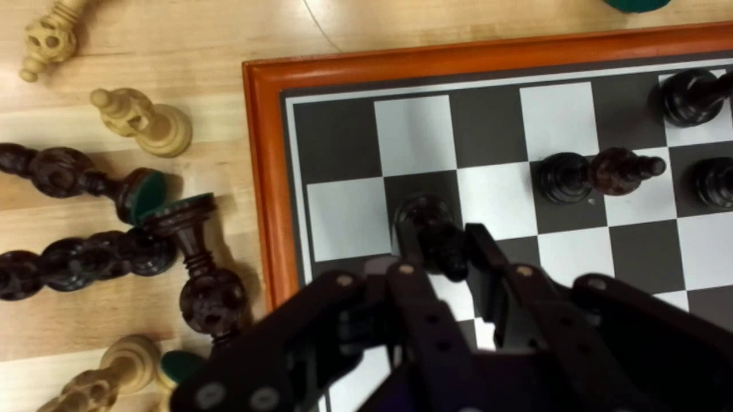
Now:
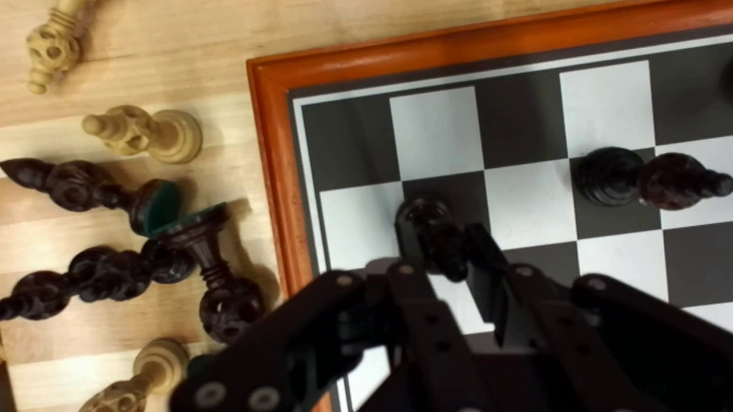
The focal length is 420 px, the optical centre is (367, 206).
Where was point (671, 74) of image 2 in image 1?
[609, 94]
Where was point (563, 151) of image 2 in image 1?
[524, 155]
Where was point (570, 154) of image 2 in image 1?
[530, 158]
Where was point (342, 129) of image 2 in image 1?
[330, 127]
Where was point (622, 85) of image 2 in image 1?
[571, 101]
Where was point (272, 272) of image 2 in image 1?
[253, 267]
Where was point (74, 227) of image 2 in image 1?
[49, 217]
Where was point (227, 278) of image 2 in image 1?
[210, 267]
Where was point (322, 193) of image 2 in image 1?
[309, 186]
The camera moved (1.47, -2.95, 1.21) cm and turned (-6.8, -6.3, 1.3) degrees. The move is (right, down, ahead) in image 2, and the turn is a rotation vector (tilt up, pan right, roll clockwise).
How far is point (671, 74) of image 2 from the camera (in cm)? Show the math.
In image 1: (609, 94)
Lens distortion: small
With the camera's turn undone = (609, 94) rotated by (6.8, 6.3, -1.3) degrees = (684, 21)
Parallax in y = 21 - 74 = -53 px
Pixels from centre = 21 - 206 = -185 px
Depth = (focal length * move down - pixels from centre * move ahead) / parallax = (420 * (-2.95) - (-185) * 1.21) / (-53) = (-1239 - (-223.85)) / (-53) = -1015.15 / (-53) = 19.2 cm
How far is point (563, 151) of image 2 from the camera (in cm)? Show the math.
In image 1: (524, 155)
Lens distortion: small
With the camera's turn undone = (524, 155) rotated by (6.8, 6.3, -1.3) degrees = (582, 95)
Parallax in y = 95 - 151 = -56 px
Pixels from centre = 95 - 206 = -111 px
Depth = (focal length * move down - pixels from centre * move ahead) / parallax = (420 * (-2.95) - (-111) * 1.21) / (-56) = (-1239 - (-134.31)) / (-56) = -1104.69 / (-56) = 19.7 cm
